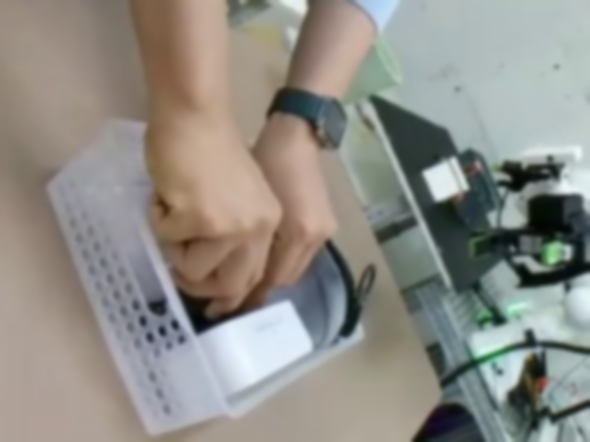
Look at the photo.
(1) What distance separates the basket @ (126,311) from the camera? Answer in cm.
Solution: approx. 48.6 cm
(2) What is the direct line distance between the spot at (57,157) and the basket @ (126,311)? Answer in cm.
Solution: approx. 13.9 cm
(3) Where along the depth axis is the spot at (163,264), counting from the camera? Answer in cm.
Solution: approx. 46.3 cm
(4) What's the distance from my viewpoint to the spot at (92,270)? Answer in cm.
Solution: approx. 49.8 cm
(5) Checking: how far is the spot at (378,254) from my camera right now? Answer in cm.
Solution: approx. 111.5 cm
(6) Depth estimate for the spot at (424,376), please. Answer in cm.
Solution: approx. 106.3 cm
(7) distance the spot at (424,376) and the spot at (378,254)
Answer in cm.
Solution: approx. 19.8 cm
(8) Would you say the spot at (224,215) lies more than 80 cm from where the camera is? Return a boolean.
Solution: false
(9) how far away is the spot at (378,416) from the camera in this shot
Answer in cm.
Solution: approx. 84.6 cm
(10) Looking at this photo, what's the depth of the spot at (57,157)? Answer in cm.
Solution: approx. 54.0 cm
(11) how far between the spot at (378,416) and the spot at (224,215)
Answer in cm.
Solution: approx. 49.7 cm
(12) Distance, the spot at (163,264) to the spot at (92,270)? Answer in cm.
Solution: approx. 6.7 cm
